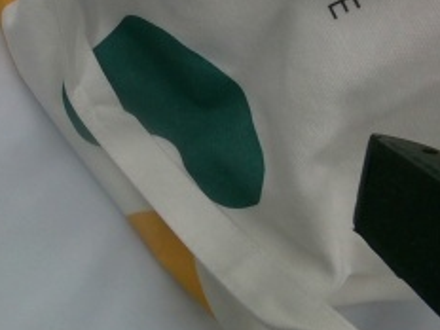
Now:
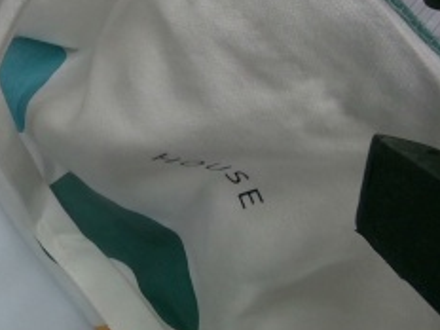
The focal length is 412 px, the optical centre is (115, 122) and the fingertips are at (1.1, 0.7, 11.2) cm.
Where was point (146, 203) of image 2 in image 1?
[212, 38]
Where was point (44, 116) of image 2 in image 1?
out of view
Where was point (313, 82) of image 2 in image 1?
out of view
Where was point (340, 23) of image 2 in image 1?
out of view
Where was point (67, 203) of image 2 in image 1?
[109, 71]
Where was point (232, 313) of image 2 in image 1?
[305, 154]
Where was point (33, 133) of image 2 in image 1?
out of view
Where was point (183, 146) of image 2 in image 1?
out of view
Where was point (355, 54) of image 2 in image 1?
out of view
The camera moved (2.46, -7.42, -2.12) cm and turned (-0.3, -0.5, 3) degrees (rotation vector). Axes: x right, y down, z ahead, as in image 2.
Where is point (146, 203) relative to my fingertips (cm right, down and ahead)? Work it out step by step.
In image 1: (212, 38)
Lens distortion: small
With the camera's turn undone = (212, 38) rotated by (0.3, 0.5, -3) degrees = (211, 31)
Shift in y = 31 - 203 = -172 px
Pixels from centre = 31 - 122 = -91 px
Depth = (focal length * move down - pixels from centre * move ahead) / shift = (412 * (-7.42) - (-91) * (-2.12)) / (-172) = (-3057.04 - 192.92) / (-172) = -3249.96 / (-172) = 18.9 cm
Right of the camera = (x - centre x) * depth / focal length = (146 - 115) * 18.9 / 412 = 1.4 cm
Down from the camera = (y - centre y) * depth / focal length = (203 - 122) * 18.9 / 412 = 3.7 cm
From the fingertips = (right, down, depth) - fingertips = (1.4, 3.7, 18.9) - (1.1, 0.7, 11.2) = (0.3, 3.0, 7.7) cm
Would the fingertips close on that exact spot? no
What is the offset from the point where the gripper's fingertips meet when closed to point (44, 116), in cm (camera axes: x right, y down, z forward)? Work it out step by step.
In image 1: out of view, so can't triangulate
Depth ≈ 18.1 cm
Right of the camera = (x - centre x) * depth / focal length = (44 - 115) * 18.1 / 412 = -3.1 cm
Down from the camera = (y - centre y) * depth / focal length = (116 - 122) * 18.1 / 412 = -0.3 cm
From the fingertips = (right, down, depth) - fingertips = (-3.1, -0.3, 18.1) - (1.1, 0.7, 11.2) = (-4.2, -1.0, 6.9) cm
Would the fingertips close on that exact spot? no
